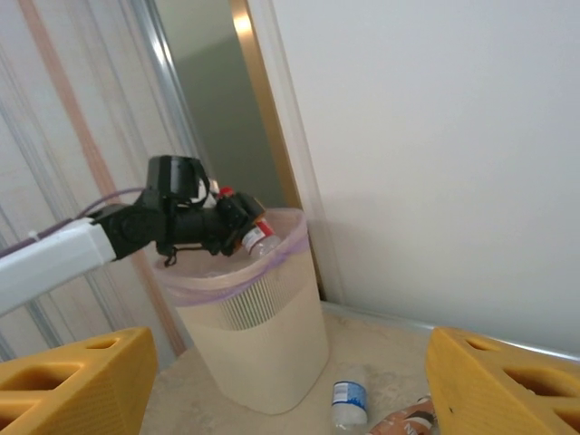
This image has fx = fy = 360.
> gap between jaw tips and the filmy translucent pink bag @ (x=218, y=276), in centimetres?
43.4
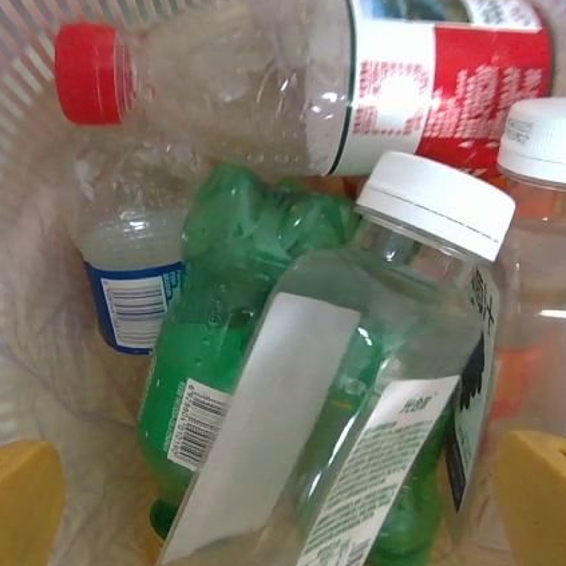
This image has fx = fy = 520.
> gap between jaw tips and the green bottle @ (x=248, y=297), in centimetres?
7.6
